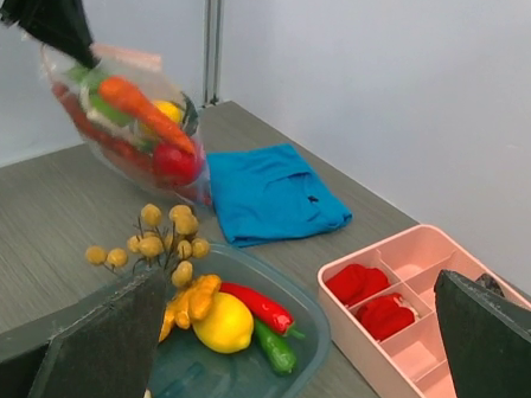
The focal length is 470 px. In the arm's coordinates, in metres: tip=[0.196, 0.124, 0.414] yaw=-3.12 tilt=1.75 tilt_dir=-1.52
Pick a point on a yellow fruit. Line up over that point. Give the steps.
Yellow fruit: at (225, 329)
Spot straight below the gripper: below the picture
Error right in the picture: about -0.037 m
Error up in the picture: about 0.235 m
Picture right, in the arm's axes = (cos(yaw), sin(yaw)) = (cos(-3.12), sin(-3.12)) = (-1.000, -0.022)
Picture up, in the arm's axes = (-sin(yaw), cos(yaw)) = (0.022, -1.000)
Move = error right * picture right + error up * picture up = -0.037 * (-1.000, -0.022) + 0.235 * (0.022, -1.000) = (0.042, -0.234) m
New position = tip + move = (0.196, 0.124) + (0.042, -0.234) = (0.238, -0.110) m
Distance to move = sqrt(0.042^2 + (-0.234)^2) = 0.238 m
Lined up already (within 0.02 m)? 0.238 >= 0.02, so no
